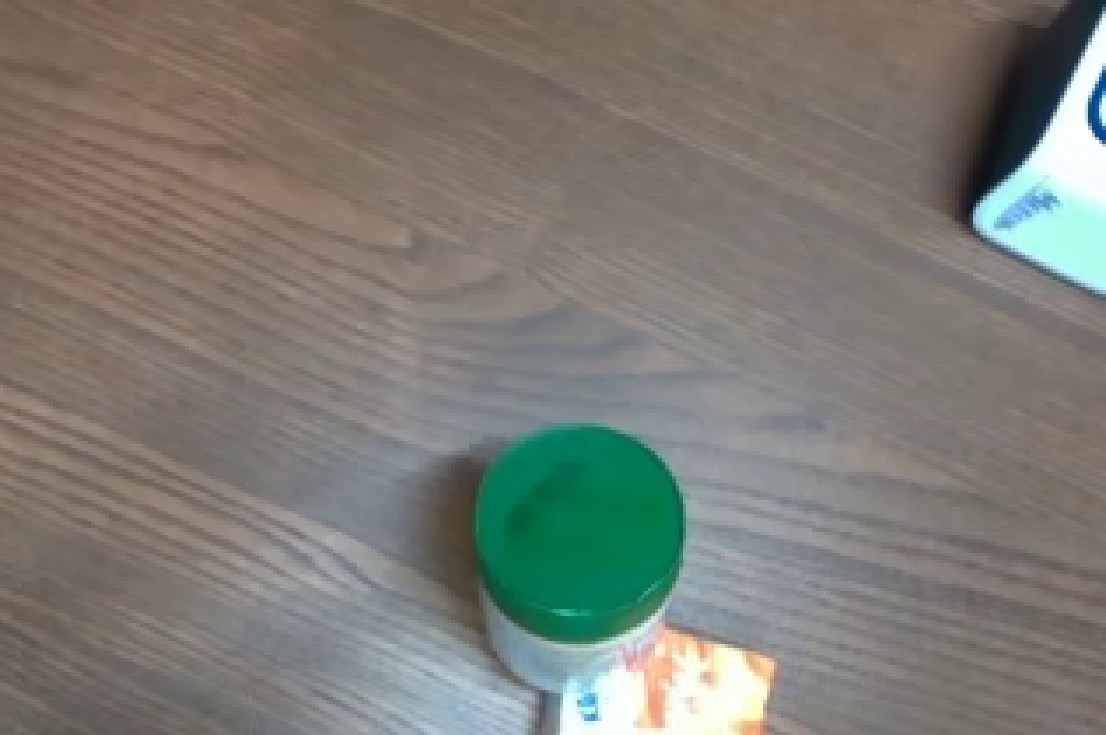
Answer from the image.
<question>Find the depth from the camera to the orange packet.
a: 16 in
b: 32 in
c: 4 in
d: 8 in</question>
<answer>a</answer>
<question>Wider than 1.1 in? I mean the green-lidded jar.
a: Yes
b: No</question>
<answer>a</answer>
